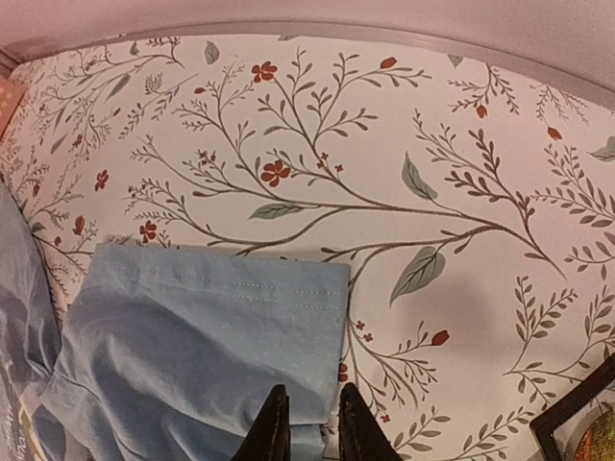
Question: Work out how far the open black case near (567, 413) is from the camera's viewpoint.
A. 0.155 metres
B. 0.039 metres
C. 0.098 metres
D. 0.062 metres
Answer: C

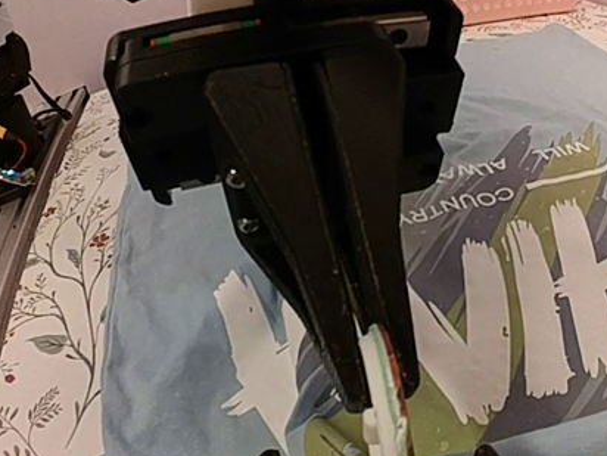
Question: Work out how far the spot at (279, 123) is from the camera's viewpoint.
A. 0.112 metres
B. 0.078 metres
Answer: A

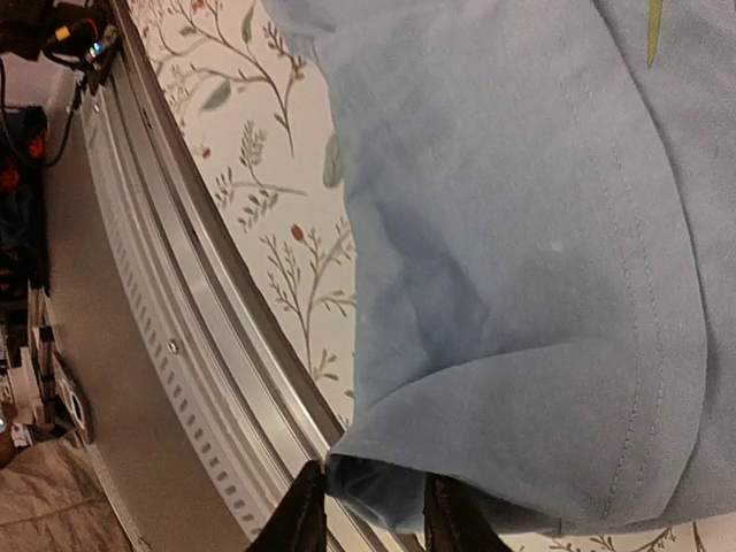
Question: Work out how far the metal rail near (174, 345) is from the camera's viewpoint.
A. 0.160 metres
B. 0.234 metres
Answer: B

